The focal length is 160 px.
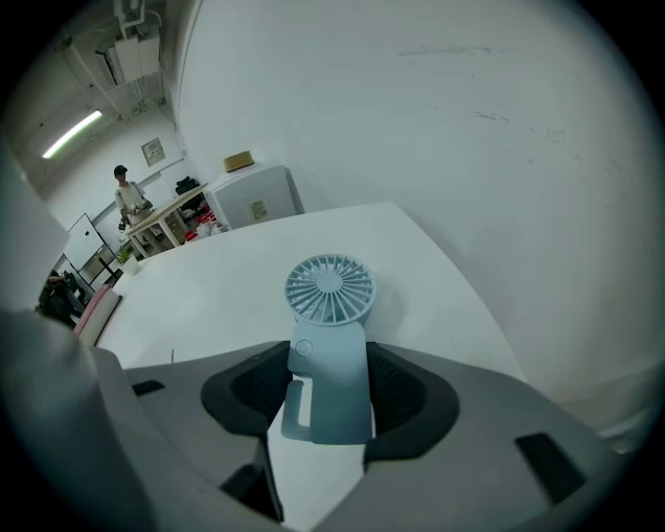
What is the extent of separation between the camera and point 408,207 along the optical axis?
35.0cm

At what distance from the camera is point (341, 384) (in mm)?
83

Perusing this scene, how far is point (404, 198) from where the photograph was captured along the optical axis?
13.52 inches

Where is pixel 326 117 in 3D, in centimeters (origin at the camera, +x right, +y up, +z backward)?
(-1.5, 39.5, -32.4)

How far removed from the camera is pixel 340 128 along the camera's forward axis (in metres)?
0.325

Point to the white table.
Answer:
[206, 292]

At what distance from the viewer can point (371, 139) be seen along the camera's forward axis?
300mm

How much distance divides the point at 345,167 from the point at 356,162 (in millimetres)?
40

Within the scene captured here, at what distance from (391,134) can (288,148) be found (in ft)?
1.306

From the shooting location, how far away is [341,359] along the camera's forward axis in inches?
3.58

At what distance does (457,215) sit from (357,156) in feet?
0.917

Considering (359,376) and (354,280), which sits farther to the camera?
(354,280)

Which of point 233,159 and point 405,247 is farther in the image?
point 233,159

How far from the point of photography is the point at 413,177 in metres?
0.297

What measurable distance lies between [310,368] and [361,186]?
436 millimetres

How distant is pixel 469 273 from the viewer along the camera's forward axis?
0.325 metres

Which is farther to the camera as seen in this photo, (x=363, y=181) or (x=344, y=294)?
(x=363, y=181)

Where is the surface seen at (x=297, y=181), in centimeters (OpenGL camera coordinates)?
(-13.9, 33.7, -57.3)

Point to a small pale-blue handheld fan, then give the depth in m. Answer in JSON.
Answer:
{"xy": [328, 292], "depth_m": 0.114}
